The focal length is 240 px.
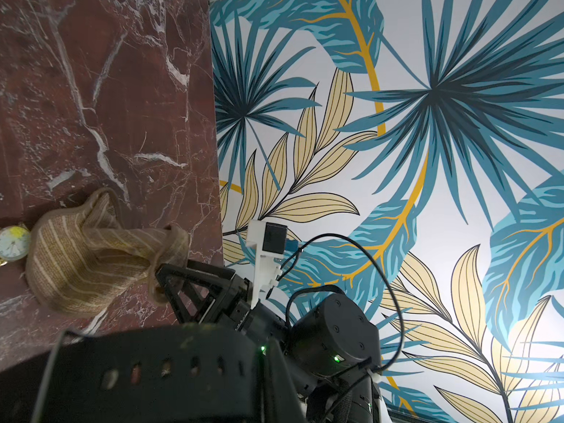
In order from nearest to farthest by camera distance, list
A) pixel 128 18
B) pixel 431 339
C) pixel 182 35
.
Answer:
pixel 128 18 < pixel 182 35 < pixel 431 339

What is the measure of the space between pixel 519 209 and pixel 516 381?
37.0 centimetres

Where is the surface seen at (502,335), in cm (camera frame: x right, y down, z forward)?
(47.2, 25.2, 58.3)

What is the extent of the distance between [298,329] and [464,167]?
0.486 m

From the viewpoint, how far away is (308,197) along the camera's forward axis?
62.3 cm

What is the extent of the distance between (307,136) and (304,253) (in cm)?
28.1

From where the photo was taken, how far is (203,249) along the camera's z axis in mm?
546

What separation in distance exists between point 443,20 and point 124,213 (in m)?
0.649

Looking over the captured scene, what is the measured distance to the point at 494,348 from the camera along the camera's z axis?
59.4 cm

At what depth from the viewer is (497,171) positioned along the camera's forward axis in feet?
1.706

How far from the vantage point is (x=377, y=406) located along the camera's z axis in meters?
0.302

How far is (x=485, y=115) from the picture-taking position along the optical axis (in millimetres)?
506

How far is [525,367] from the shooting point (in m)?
0.586

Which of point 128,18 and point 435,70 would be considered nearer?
point 128,18

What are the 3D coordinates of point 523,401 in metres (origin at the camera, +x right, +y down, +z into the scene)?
(0.533, 0.396, 0.605)

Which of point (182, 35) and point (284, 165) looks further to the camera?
point (284, 165)

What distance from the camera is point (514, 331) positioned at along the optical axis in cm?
57.5

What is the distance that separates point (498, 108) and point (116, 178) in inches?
26.37

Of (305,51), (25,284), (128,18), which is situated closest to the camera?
(25,284)

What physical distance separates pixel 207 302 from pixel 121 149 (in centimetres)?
24.0

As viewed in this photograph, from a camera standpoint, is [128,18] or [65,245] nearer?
[65,245]

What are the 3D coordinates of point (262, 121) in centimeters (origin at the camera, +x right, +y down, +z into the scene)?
(-5.1, -21.1, 61.1)

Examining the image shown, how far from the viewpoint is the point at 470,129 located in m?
0.516
